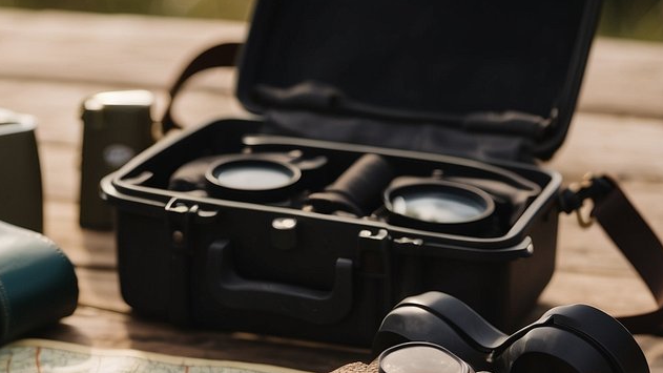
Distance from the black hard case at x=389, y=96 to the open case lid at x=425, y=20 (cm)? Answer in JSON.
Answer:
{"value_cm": 4.7}
